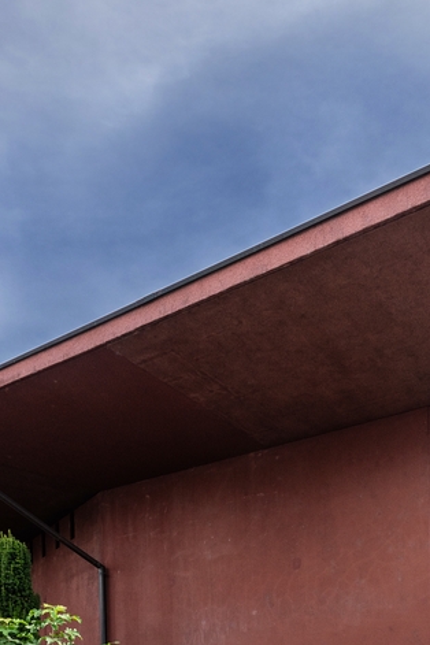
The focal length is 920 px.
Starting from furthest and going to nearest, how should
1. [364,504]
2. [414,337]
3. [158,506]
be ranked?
[158,506] → [364,504] → [414,337]

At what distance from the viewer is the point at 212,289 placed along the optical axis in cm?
729

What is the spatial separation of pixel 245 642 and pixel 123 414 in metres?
2.87

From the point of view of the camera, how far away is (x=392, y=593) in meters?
8.78

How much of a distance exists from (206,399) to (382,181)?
3.44 m

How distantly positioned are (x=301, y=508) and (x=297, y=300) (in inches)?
131

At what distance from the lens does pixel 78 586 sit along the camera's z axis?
501 inches

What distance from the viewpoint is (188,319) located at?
7657 millimetres

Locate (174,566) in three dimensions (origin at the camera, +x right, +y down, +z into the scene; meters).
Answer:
(-0.49, 2.95, 10.96)

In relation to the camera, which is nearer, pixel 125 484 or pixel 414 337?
pixel 414 337

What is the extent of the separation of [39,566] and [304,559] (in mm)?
6914

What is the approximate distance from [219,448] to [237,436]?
479 mm

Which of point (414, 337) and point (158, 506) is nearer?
point (414, 337)

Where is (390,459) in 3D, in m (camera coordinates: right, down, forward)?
(1.80, 1.40, 9.23)

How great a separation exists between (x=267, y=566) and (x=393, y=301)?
3.95m

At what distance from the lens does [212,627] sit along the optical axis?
33.7ft

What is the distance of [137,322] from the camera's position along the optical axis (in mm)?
7796

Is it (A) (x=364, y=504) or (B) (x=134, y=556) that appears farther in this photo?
(B) (x=134, y=556)

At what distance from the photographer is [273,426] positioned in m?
9.72

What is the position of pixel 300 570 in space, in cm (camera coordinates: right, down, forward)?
(91, 264, 959)

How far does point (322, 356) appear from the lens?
322 inches

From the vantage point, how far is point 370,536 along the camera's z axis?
9.12m

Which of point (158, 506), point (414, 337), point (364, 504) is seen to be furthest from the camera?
point (158, 506)
